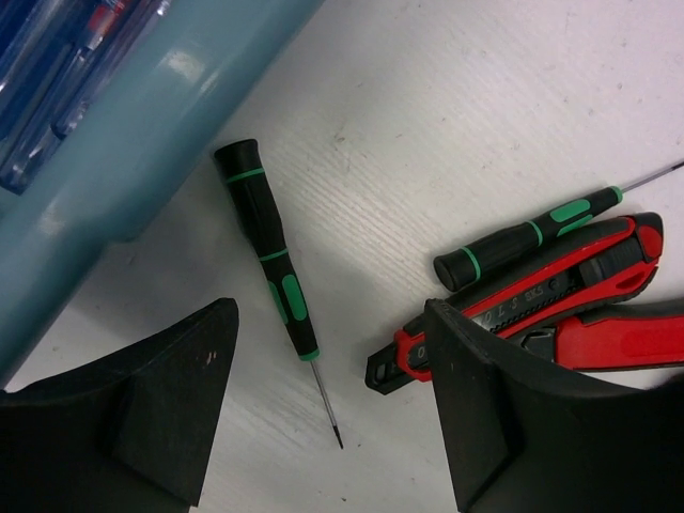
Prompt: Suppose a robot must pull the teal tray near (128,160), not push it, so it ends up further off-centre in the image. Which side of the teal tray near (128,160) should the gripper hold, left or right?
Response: Left

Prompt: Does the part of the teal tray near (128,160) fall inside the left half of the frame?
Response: Yes

